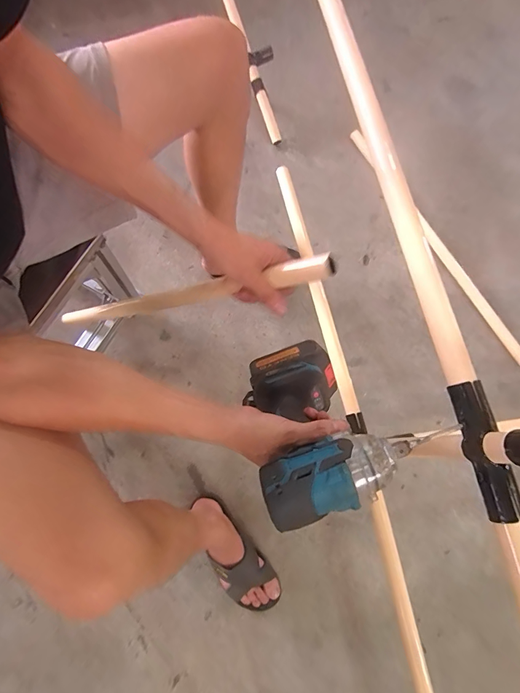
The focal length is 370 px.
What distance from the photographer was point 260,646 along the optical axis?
0.711 meters

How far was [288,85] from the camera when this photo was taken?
1.175 m

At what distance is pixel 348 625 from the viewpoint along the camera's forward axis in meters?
0.721

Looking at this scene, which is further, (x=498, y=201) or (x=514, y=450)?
(x=498, y=201)

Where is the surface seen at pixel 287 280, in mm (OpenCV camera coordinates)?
(33, -77, 438)

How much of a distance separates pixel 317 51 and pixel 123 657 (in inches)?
62.00

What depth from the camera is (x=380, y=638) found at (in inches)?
27.97

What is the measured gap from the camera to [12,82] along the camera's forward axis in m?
0.343

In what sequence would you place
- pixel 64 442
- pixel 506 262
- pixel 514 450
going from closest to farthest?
1. pixel 514 450
2. pixel 64 442
3. pixel 506 262

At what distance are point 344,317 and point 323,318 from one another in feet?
0.647

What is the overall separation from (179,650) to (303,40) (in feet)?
5.245

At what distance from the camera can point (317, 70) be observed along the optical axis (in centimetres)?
111.5

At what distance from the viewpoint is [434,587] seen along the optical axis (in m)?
0.763

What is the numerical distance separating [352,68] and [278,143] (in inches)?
23.57

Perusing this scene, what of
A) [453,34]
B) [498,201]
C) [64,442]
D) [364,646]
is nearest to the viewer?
[64,442]

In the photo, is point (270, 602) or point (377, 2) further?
point (377, 2)

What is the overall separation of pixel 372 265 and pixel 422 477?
52.2cm

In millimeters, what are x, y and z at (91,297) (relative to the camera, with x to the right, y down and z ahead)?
(-412, -120, 915)

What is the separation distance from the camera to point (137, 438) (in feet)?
2.662

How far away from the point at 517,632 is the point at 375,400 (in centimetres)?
51.4

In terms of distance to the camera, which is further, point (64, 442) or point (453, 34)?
point (453, 34)

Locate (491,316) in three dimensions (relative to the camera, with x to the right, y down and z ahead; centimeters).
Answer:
(55.7, -7.3, 89.9)

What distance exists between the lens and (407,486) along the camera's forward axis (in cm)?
83.4
